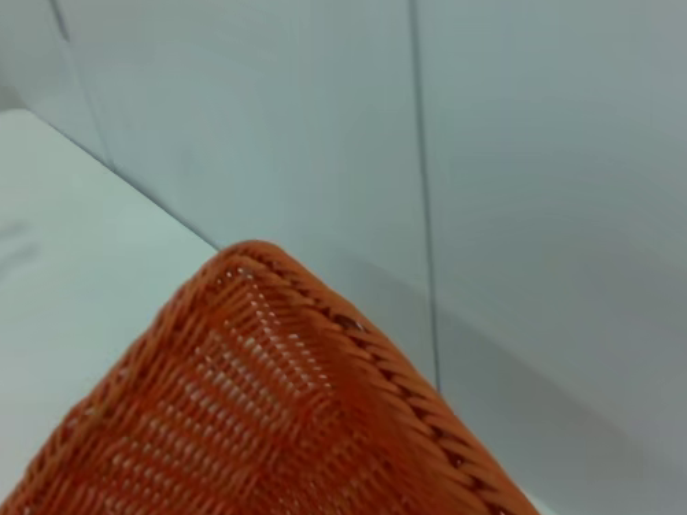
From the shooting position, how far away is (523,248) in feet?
1.099

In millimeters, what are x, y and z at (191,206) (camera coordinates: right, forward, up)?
(-110, 608, 37)

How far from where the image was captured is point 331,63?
0.377m

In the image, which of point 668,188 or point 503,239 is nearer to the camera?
point 668,188

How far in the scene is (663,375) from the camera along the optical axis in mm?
307

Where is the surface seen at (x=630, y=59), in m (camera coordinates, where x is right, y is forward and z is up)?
(0.087, 0.250, 0.060)

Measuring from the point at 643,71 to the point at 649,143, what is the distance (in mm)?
24

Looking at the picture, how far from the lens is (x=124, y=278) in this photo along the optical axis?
610mm

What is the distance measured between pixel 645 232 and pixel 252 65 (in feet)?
0.765

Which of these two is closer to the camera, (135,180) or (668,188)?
(668,188)

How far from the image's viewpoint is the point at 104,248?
0.641 meters

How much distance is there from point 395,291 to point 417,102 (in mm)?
124

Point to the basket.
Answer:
(257, 432)

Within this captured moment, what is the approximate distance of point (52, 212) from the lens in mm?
688

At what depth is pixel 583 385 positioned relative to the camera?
34.8 cm

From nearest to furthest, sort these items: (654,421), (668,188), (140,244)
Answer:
1. (668,188)
2. (654,421)
3. (140,244)

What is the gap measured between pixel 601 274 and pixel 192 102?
0.299 metres

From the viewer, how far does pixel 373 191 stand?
0.403m
